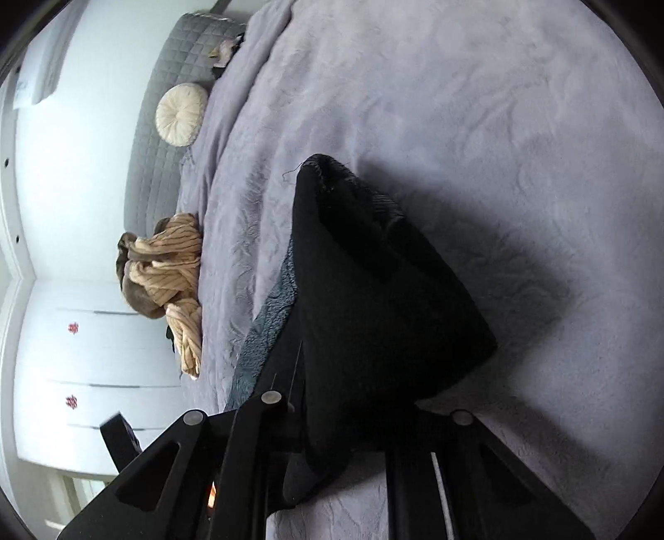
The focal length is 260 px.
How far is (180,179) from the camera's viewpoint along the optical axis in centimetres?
138.8

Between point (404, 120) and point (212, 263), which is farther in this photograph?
point (212, 263)

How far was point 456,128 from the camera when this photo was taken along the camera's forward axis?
0.088 m

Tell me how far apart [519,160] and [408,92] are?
0.255 ft

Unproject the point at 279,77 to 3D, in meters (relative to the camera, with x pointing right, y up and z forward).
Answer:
(-0.055, 0.239, 0.221)

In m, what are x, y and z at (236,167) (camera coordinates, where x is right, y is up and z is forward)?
(-0.160, 0.206, 0.401)

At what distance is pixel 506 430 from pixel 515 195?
0.087m

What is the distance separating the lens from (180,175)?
4.441ft

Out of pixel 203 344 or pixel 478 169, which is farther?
pixel 203 344

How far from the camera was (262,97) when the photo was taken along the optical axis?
337mm

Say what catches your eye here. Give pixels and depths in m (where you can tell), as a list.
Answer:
- grey quilted headboard (158, 166): 1.258 m
- round cream cushion (181, 114): 0.950 m
- crumpled tan striped garment (166, 270): 0.622 m
- patterned band (270, 324)
- pants (374, 299)

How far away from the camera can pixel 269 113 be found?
23.2 centimetres

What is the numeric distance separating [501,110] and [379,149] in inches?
3.02

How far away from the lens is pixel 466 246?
0.093 metres

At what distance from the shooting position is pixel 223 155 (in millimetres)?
540

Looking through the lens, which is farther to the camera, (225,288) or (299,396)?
(225,288)

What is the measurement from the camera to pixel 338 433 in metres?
0.072

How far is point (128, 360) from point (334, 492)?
242.6 cm
